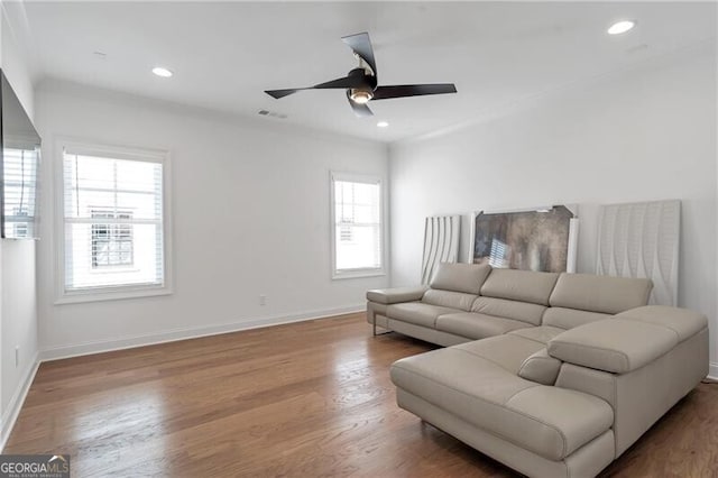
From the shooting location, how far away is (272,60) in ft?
10.9

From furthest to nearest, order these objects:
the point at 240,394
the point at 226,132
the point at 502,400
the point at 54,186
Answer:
the point at 226,132 → the point at 54,186 → the point at 240,394 → the point at 502,400

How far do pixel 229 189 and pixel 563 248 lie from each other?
403 centimetres

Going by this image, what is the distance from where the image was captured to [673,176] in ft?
10.8

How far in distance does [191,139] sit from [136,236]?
132cm

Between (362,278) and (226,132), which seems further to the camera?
(362,278)

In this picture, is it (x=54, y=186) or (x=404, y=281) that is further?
(x=404, y=281)

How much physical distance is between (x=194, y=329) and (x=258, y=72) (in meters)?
3.08

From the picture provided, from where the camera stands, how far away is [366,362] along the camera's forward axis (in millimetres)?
3621

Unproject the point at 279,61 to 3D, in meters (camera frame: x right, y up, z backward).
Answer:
(-0.71, 1.59, -3.35)

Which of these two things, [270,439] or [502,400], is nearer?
[502,400]

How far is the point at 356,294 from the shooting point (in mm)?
6047

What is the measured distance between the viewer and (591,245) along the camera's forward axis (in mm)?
3840

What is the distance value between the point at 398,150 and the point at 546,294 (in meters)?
3.51

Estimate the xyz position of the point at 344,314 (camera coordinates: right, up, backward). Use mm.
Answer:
(-218, -1178, -5809)

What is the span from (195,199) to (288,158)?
1427mm

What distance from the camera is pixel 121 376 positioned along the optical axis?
3.35m

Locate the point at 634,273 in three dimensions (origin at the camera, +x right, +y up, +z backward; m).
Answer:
(2.53, -0.31, -3.44)

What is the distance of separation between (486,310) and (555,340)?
1992 millimetres

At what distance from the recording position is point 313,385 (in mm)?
3100

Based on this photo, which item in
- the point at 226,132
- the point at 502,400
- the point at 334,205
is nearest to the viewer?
the point at 502,400

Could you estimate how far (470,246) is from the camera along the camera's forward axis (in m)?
4.94

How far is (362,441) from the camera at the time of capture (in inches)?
88.3
